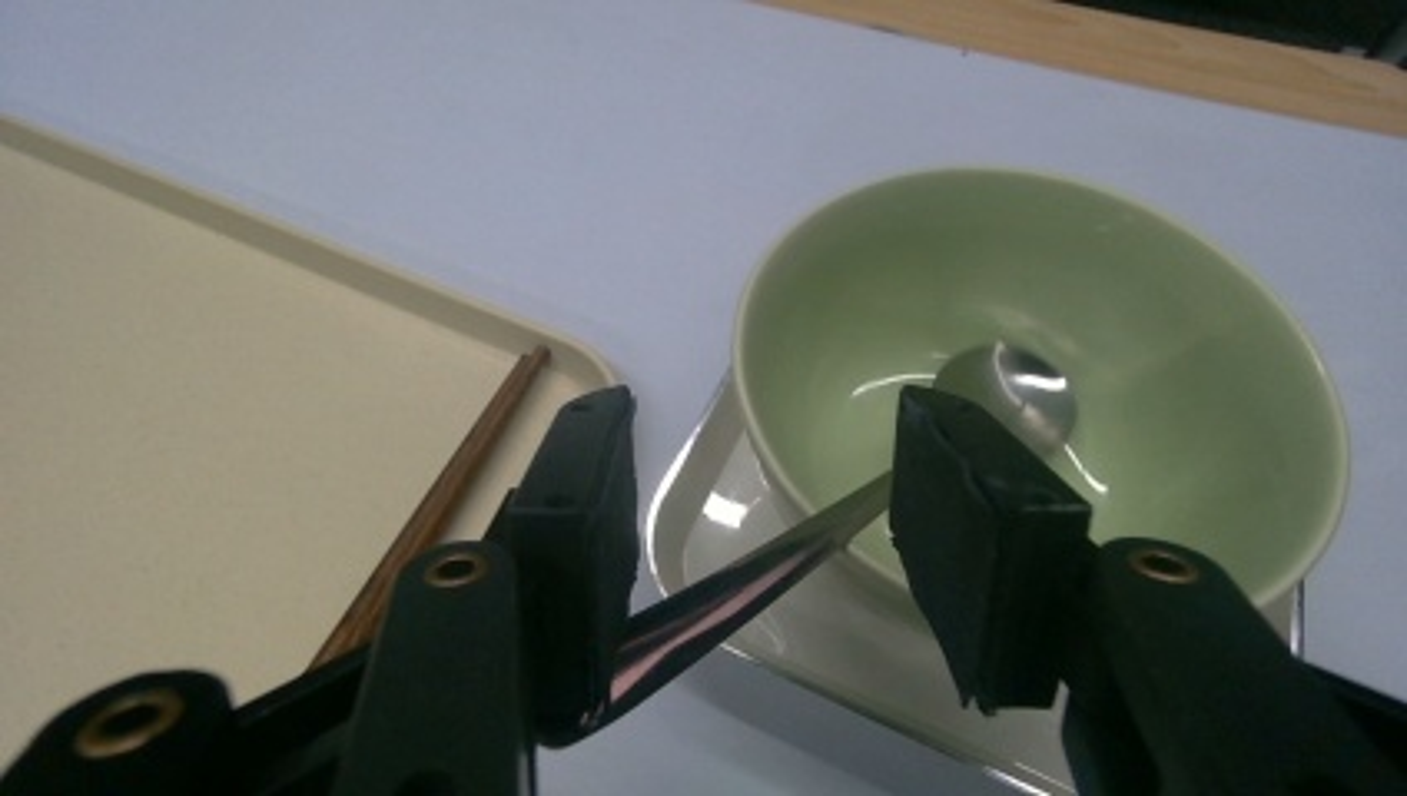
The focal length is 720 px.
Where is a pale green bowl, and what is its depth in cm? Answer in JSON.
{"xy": [954, 260], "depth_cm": 19.7}
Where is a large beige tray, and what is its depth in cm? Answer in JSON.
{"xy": [250, 383], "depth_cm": 23.3}
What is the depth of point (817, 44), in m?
0.336
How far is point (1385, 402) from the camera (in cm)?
22.0
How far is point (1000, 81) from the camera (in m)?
0.317
